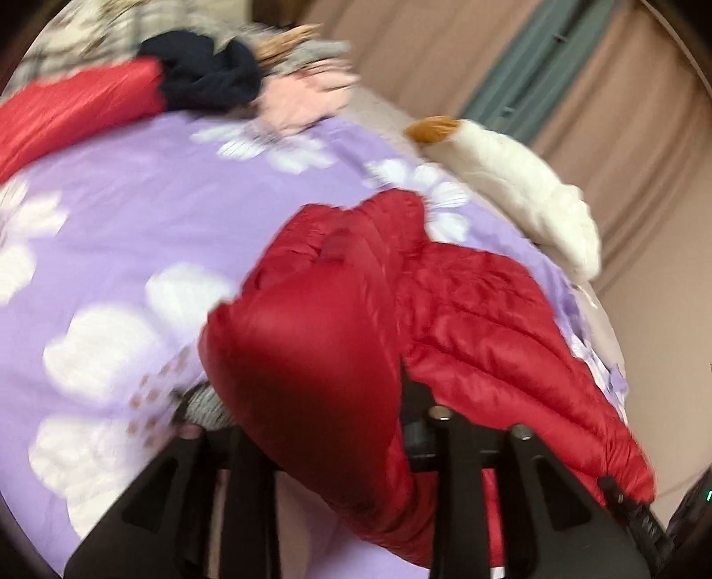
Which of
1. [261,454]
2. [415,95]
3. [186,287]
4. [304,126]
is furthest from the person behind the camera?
[415,95]

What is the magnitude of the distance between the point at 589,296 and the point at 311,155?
0.833 m

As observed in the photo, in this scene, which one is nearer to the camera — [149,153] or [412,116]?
[149,153]

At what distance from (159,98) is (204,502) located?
536mm

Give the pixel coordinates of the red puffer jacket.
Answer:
[467,321]

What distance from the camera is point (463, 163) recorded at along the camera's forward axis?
56.9 cm

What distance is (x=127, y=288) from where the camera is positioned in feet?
0.501

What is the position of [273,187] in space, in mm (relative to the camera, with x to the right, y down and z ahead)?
(-108, -138, 326)

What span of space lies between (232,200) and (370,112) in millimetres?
651

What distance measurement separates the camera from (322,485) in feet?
0.204

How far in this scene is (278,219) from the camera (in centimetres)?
28.8

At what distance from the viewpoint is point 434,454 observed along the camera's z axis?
0.071m

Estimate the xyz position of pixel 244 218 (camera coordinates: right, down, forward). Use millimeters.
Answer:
(-116, -78, 262)

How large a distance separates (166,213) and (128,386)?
174 millimetres

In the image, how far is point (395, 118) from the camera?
822 mm

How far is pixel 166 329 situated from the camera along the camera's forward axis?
0.507ft

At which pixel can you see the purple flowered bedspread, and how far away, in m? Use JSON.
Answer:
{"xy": [134, 214], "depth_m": 0.192}

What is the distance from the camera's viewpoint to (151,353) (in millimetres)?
139

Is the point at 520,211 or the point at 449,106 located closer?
the point at 520,211
